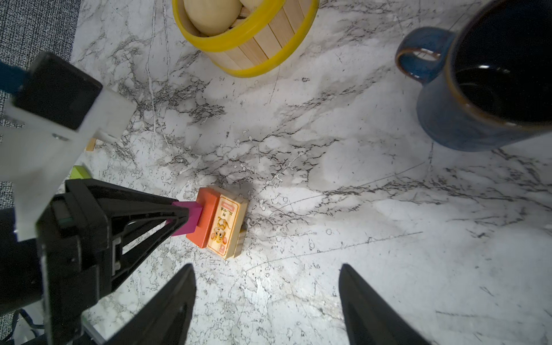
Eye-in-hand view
To avoid the pink block at pixel (x=188, y=228), the gripper should sidestep right.
For the round yellow steamer basket at pixel (x=257, y=44) versus the pink block at pixel (x=188, y=228) in the camera frame, the vertical direction is up.
